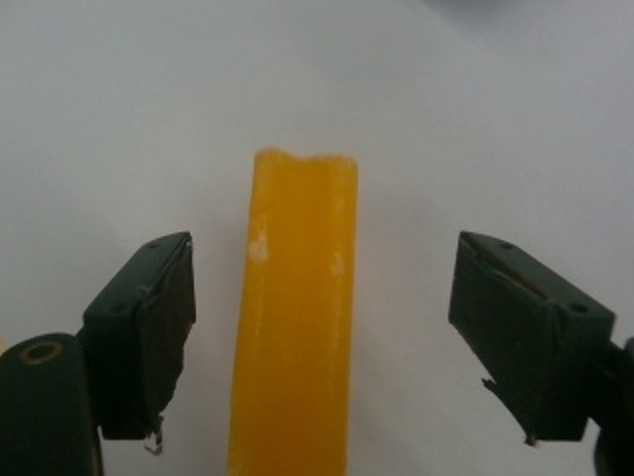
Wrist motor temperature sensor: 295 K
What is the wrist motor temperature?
The wrist motor temperature is 295 K.
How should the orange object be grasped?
Gently, by its long sides
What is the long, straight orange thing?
Bar
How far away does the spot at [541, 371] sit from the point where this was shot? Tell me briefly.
Estimated at 2.8in.
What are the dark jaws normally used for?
Picking up and holding things
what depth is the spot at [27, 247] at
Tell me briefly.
Around 6.8in.
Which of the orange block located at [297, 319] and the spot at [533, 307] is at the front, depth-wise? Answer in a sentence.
The spot at [533, 307] is closest.
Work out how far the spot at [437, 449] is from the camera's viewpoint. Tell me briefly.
Approximately 6.5in.
